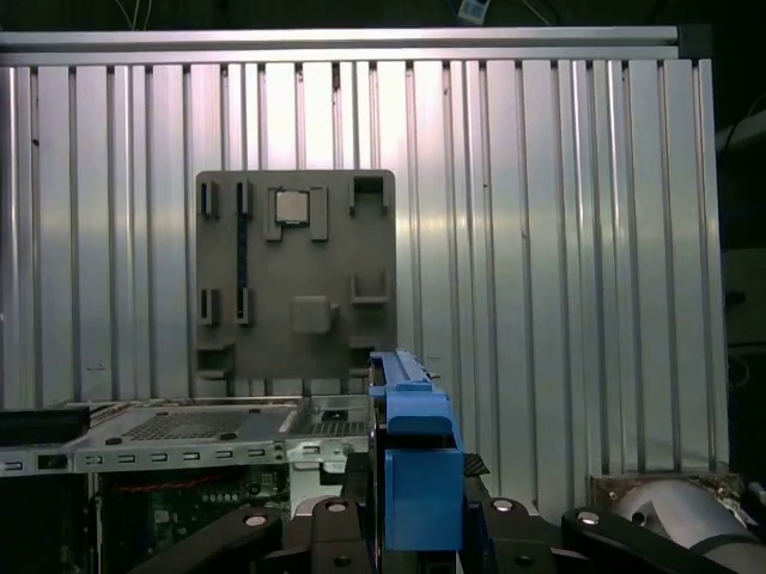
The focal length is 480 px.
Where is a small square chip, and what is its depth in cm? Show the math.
Position in the image: (291, 206)
Endpoints: (292, 190), (292, 225)
Size in pixels = 225 − 190 = 35 px
Physical size ≈ 3.6 cm
Distance from the camera = focal length × physical size / size in pixels = 480 × 3.6 / 35 = 49.4 cm
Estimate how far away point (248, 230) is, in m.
0.49
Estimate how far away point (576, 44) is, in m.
0.52
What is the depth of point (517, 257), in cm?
51.2
